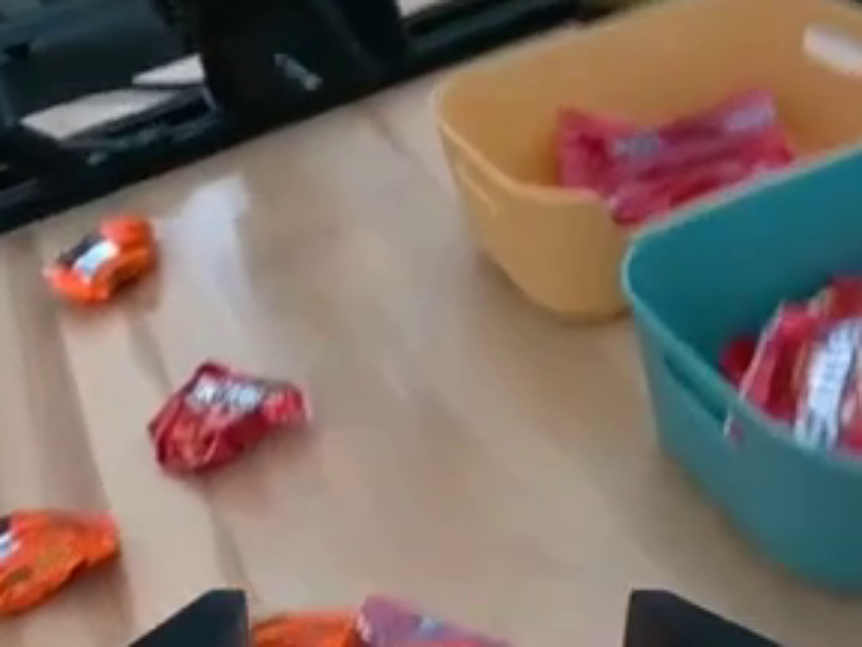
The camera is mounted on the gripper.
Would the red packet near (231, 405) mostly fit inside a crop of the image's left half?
yes
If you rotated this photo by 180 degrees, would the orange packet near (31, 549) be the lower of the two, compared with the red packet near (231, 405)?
no
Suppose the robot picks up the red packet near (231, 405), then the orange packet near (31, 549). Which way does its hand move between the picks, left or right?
left
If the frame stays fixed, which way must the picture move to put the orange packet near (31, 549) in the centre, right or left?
right
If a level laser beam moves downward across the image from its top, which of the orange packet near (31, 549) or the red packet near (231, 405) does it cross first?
the red packet
